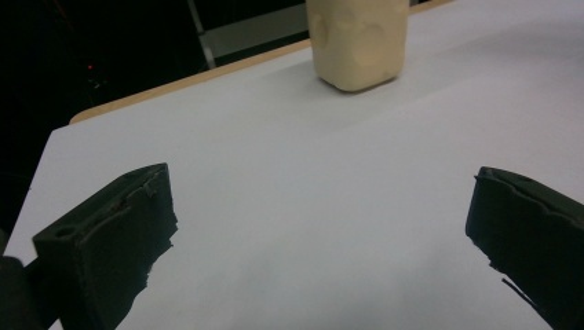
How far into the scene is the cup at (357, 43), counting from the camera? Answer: about 28.3 cm
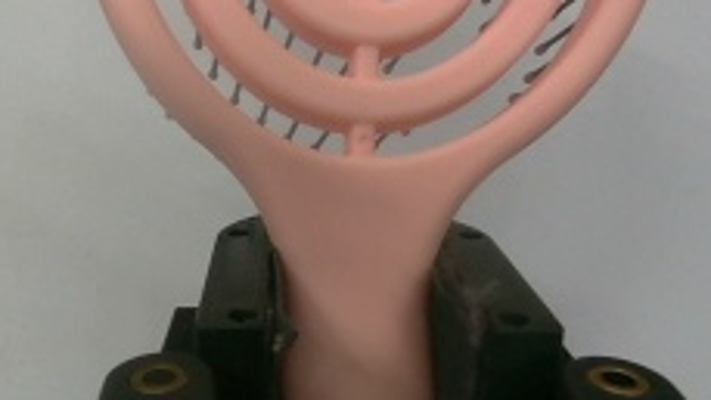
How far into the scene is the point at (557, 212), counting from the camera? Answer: about 19.7 cm
